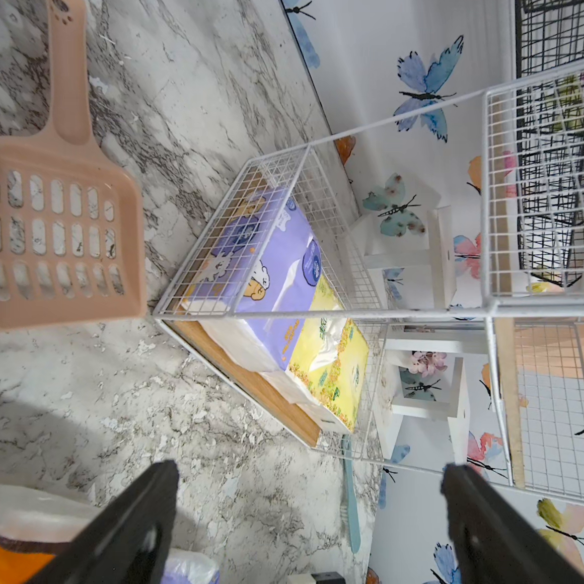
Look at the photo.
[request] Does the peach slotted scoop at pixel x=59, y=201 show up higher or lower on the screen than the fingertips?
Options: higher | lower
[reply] higher
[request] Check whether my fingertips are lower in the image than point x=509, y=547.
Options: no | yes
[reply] no
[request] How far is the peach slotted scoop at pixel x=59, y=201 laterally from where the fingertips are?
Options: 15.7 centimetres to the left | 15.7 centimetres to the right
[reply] 15.7 centimetres to the left
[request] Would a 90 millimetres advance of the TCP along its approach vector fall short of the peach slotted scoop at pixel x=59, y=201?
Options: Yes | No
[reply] Yes
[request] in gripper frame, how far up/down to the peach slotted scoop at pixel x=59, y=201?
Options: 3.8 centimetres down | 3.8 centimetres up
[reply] 3.8 centimetres up
